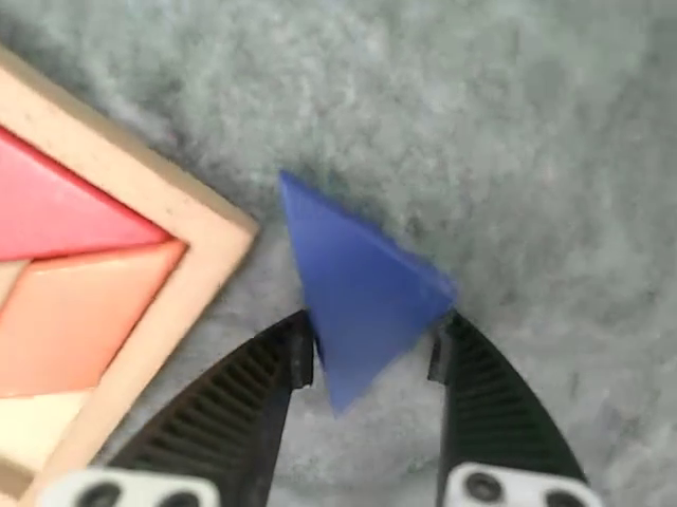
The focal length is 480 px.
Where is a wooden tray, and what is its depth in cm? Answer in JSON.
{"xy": [162, 223], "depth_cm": 10.0}
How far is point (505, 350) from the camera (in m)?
0.123
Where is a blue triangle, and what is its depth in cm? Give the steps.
Pixel: (360, 279)
Endpoints: (302, 294), (423, 261)
Size in pixels = √((423 − 302)² + (294 − 261)²) = 125 px
Real size ≈ 2.8 cm
Distance = focal length × real size ÷ size in pixels = 480 × 2.8 ÷ 125 = 10.8 cm
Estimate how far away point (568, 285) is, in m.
0.113
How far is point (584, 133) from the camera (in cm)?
9.7
